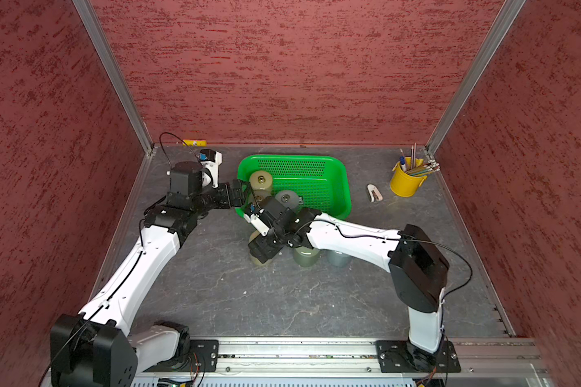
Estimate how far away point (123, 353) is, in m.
0.410
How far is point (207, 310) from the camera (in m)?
0.830
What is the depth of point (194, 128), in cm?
120.4
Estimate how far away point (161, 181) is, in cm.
111.9
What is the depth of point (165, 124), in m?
1.195
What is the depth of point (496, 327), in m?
0.813
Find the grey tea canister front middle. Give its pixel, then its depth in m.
(292, 199), 0.953 m
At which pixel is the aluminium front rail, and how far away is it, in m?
(299, 358), 0.768 m
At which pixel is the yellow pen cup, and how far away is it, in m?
(405, 183), 1.026 m
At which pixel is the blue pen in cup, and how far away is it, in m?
(402, 161), 1.032 m
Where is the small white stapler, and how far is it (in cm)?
(371, 189), 107.3 cm
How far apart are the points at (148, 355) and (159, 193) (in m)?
0.637
